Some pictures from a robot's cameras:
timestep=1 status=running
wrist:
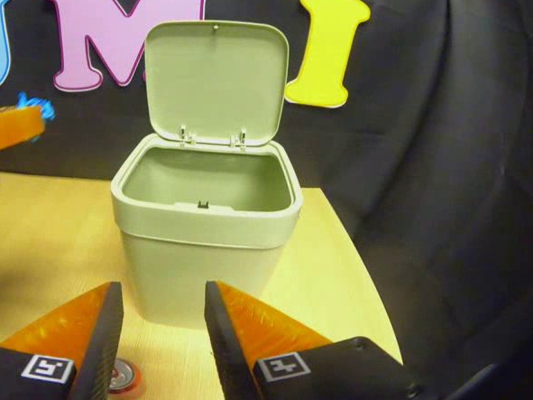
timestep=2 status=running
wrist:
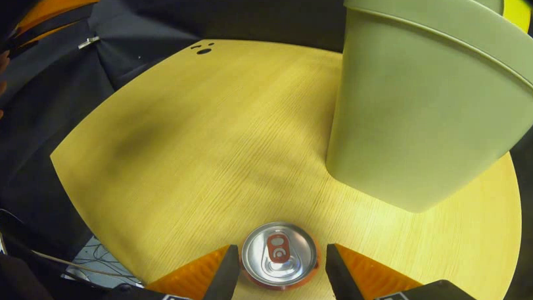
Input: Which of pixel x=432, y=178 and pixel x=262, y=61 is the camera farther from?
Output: pixel x=262, y=61
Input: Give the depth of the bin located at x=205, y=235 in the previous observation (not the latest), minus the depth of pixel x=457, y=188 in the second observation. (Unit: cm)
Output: 11.3 cm
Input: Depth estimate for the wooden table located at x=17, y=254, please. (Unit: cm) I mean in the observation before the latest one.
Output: about 40.2 cm
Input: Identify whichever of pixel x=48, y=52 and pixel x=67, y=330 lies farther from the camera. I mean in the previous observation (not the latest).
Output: pixel x=48, y=52
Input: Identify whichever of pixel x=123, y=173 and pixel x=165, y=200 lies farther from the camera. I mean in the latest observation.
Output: pixel x=123, y=173
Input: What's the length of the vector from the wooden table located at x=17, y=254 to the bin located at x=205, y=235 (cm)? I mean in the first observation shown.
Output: about 45.3 cm
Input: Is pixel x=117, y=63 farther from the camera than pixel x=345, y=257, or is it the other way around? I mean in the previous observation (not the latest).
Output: pixel x=345, y=257
